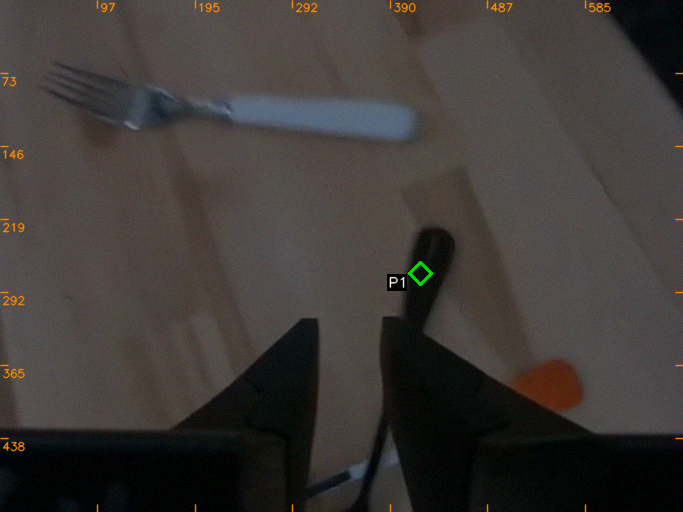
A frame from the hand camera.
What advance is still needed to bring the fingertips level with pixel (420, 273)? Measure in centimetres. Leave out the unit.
7
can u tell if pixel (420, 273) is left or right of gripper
right
